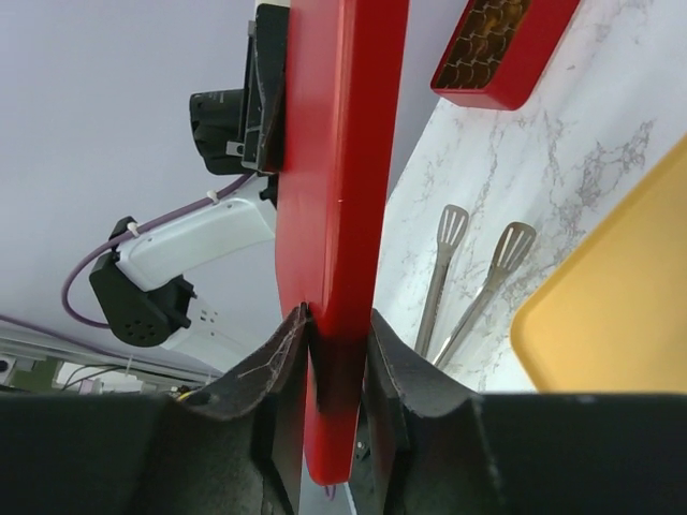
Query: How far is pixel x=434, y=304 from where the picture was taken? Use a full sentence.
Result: The estimated depth of pixel x=434, y=304 from the camera is 59.0 cm.
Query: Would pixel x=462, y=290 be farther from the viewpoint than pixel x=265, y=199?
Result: Yep
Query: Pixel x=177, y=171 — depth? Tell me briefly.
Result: Pixel x=177, y=171 sits 77.9 cm from the camera.
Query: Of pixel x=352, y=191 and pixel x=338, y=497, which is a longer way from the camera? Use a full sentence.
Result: As for pixel x=352, y=191 and pixel x=338, y=497, the farther away is pixel x=338, y=497.
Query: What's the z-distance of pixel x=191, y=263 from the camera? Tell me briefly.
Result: The photo places pixel x=191, y=263 at a depth of 44.3 cm.
